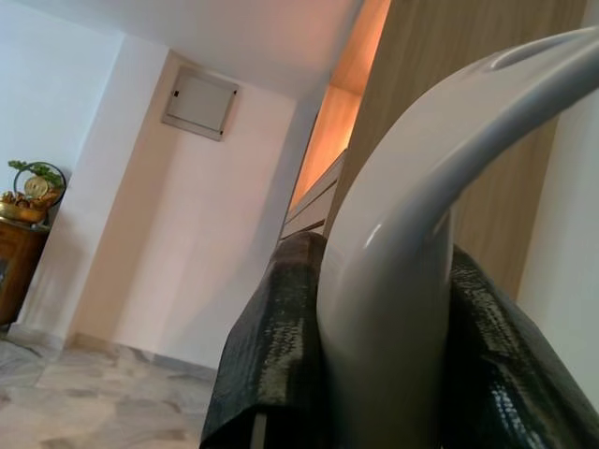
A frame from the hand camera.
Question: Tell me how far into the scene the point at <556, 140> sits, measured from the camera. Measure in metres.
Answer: The camera is 0.879 metres from the point at <556, 140>.

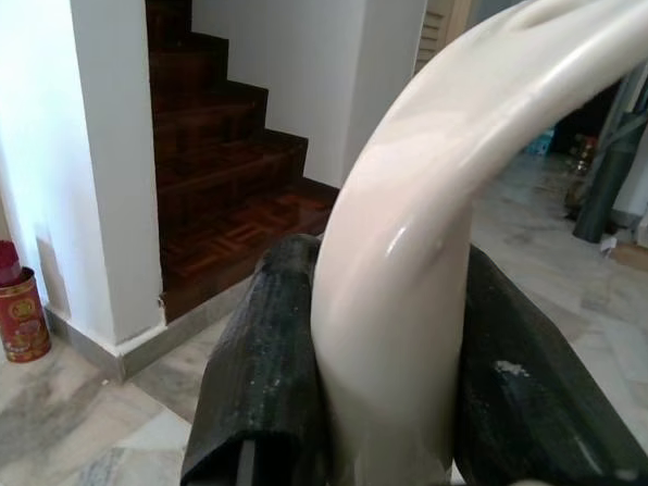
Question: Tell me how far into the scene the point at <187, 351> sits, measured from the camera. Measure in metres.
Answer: The camera is 1.156 metres from the point at <187, 351>.

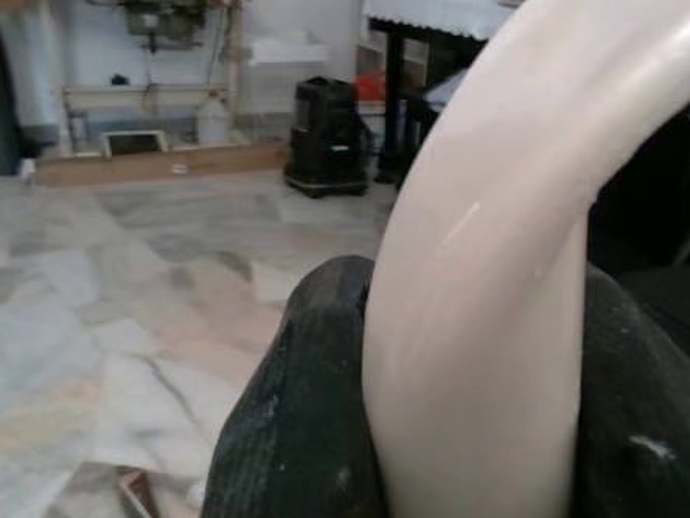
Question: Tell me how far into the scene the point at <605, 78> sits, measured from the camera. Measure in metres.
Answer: The camera is 0.070 metres from the point at <605, 78>.

